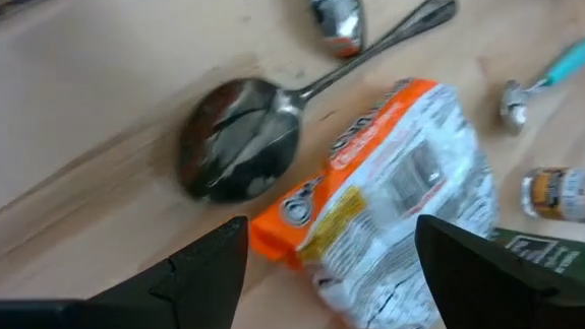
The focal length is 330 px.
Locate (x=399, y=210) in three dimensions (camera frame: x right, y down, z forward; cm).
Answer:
(4.6, 2.0, 14.0)

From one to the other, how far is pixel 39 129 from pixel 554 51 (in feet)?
1.147

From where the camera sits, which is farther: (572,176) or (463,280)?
(572,176)

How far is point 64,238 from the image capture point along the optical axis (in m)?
0.116

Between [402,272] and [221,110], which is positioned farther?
[402,272]

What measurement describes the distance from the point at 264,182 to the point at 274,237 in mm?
22

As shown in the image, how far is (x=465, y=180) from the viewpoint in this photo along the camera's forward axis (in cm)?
15.8

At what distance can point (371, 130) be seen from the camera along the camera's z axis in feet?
0.465

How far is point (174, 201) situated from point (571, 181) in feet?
0.855

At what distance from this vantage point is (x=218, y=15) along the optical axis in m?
0.139

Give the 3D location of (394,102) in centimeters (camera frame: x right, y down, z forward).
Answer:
(4.7, -2.8, 15.0)

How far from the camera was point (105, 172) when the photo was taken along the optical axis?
0.398ft

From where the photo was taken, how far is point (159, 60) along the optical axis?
12.9cm

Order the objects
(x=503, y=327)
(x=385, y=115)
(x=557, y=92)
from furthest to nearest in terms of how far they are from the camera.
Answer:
(x=557, y=92) > (x=385, y=115) > (x=503, y=327)

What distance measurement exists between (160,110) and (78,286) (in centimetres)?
7.0

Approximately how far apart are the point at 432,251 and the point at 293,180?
0.076 meters

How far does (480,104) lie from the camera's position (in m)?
0.221

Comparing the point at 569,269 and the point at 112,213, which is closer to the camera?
the point at 112,213

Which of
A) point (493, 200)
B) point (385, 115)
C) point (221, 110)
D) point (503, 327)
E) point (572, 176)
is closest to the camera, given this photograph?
point (503, 327)

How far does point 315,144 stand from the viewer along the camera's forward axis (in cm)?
16.2

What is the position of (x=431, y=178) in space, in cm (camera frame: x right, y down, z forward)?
(6.2, 0.6, 14.4)

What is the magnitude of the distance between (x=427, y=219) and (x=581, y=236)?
12.02 inches

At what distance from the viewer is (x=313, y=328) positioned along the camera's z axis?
16.3cm
